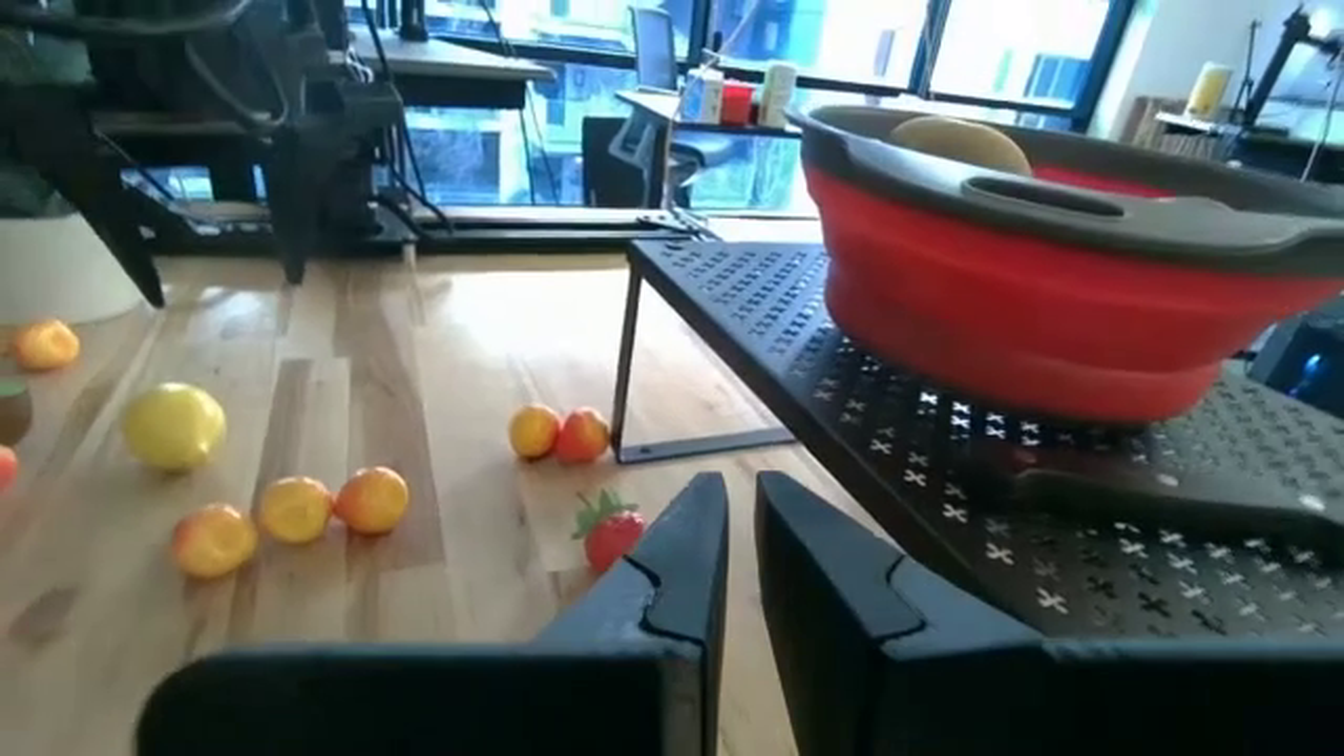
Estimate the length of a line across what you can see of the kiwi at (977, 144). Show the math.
Physical size ≈ 5.0 cm
Edges: (900, 126), (1026, 156)
Size in the image = sqrt((1026 - 900)^2 + (156 - 126)^2) = 130 px
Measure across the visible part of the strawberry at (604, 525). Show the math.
Physical size ≈ 2.8 cm
Edges: (584, 539), (633, 506)
Size in the image = sqrt((633 - 584)^2 + (539 - 506)^2) = 59 px
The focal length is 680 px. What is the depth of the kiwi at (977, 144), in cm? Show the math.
Distance = focal length * physical size / size in the image = 680 * 5.0 / 130 = 26.2 cm
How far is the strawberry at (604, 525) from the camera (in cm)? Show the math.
Distance = focal length * physical size / size in the image = 680 * 2.8 / 59 = 32.3 cm
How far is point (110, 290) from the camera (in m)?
0.50
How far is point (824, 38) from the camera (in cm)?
368.1
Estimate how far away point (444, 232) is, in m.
0.72
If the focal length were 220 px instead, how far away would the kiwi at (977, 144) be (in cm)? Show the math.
Distance = focal length * physical size / size in the image = 220 * 5.0 / 130 = 8.5 cm
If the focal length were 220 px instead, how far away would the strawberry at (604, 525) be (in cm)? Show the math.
Distance = focal length * physical size / size in the image = 220 * 2.8 / 59 = 10.4 cm
